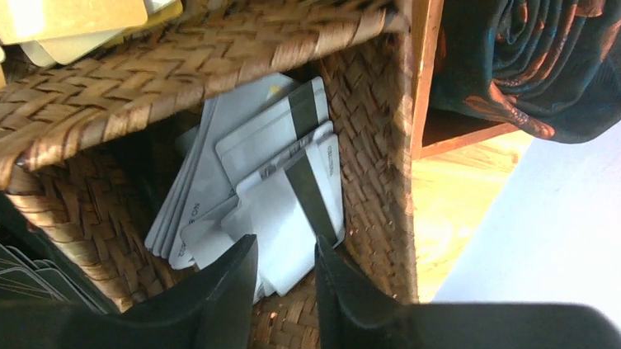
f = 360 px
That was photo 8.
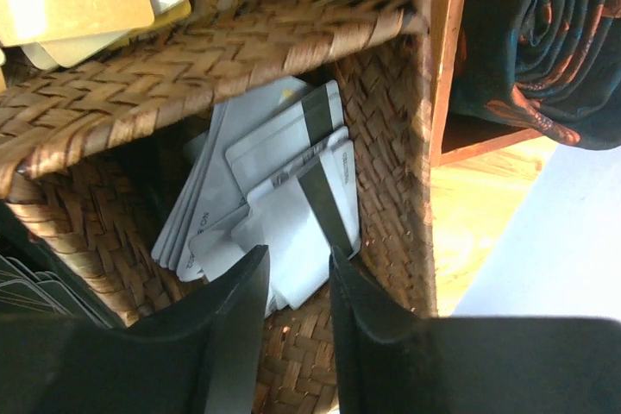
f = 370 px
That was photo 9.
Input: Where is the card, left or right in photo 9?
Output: Left
